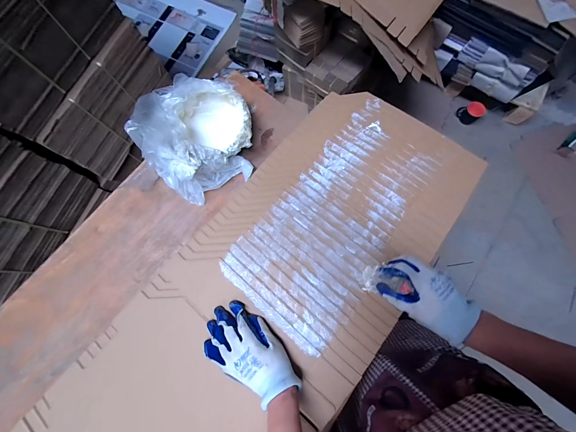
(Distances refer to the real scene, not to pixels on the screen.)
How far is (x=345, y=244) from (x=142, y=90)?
3.216 feet

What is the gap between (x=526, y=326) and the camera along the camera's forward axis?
124.7cm

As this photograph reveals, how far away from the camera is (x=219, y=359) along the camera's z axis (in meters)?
0.442

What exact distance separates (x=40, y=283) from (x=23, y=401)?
0.228 meters

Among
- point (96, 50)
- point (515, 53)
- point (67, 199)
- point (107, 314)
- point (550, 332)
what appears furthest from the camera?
point (550, 332)

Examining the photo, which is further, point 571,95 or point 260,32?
point 571,95

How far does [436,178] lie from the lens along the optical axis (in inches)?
22.95

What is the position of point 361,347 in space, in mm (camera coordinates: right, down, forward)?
(135, 241, 472)

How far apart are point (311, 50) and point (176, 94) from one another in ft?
2.380

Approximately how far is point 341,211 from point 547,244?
1445mm

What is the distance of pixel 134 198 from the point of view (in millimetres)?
615

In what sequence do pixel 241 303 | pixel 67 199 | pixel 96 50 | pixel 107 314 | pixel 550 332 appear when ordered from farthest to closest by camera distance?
pixel 550 332 → pixel 67 199 → pixel 96 50 → pixel 107 314 → pixel 241 303

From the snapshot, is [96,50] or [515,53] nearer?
[96,50]

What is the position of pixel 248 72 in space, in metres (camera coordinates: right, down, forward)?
(-0.199, -0.731, 1.307)

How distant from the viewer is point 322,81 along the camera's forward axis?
3.518ft

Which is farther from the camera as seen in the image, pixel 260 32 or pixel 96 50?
pixel 260 32

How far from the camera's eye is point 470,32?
1133 mm

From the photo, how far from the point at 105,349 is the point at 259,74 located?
1.281 metres

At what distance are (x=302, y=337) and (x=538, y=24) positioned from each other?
1.415 metres

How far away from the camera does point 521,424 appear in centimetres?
22.6

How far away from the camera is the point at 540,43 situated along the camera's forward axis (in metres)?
1.017

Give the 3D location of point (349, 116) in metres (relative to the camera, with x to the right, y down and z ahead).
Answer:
(0.151, -0.244, 0.629)

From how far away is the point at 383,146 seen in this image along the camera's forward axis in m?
0.603
